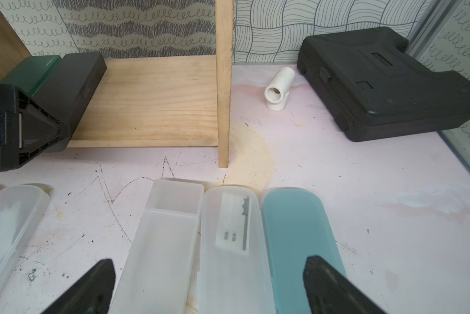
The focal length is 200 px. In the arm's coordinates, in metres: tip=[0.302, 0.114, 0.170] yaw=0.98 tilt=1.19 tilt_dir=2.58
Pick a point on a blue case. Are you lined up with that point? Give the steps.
Blue case: pixel (300, 257)
Spot straight below the gripper: (215, 309)
Error right in the image ≈ 0.094 m
Error up in the image ≈ 0.045 m
Image right, in the arm's axes = (cos(yaw), sin(yaw)) = (cos(0.98), sin(0.98)) = (0.557, 0.830)
Image up, in the arm's axes = (-sin(yaw), cos(yaw)) = (-0.830, 0.557)
Move = error right × image right + error up × image up = 0.094 × (0.557, 0.830) + 0.045 × (-0.830, 0.557) = (0.015, 0.103) m
New position = tip + move = (0.302, 0.114) + (0.015, 0.103) = (0.317, 0.217) m
Length of the move = √(0.015² + 0.103²) = 0.104 m
Lined up (within 0.02 m)? 0.104 ≥ 0.02, so no
